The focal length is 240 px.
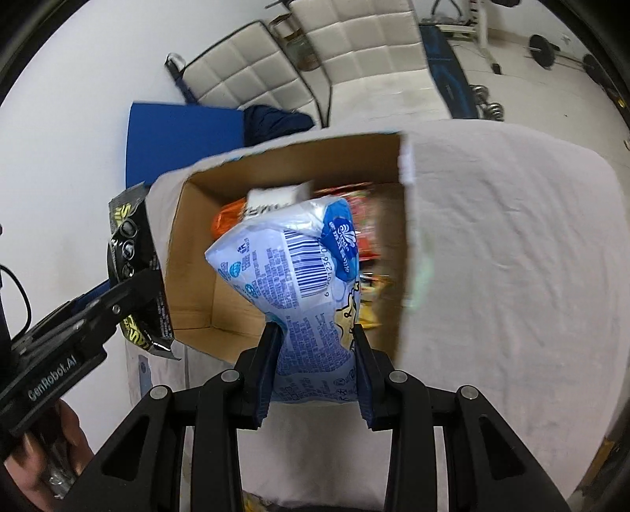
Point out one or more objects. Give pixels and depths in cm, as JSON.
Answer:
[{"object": "white cloth", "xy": [504, 244], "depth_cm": 24.2}, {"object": "wipes pack", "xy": [308, 289], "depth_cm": 8.4}]

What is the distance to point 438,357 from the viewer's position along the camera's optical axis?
0.257 meters

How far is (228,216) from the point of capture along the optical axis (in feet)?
1.154

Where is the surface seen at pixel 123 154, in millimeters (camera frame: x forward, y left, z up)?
(498, 569, 339)

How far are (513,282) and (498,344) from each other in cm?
7.9

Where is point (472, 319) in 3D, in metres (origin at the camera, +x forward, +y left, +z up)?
(0.249, -0.195, -0.062)

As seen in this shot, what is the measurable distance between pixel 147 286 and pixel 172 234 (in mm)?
255

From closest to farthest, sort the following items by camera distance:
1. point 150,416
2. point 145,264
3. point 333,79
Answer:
point 150,416 < point 145,264 < point 333,79

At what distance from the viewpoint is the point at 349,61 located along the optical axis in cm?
64.7

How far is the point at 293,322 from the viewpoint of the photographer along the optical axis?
0.086 m

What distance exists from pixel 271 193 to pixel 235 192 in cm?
10.1

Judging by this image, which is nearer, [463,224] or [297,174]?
[463,224]

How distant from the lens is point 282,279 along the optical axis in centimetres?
8.3

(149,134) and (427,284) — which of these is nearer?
(427,284)

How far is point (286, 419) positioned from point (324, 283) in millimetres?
328

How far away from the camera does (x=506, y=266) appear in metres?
0.237

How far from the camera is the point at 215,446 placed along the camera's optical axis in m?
0.046

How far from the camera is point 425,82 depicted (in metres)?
0.613
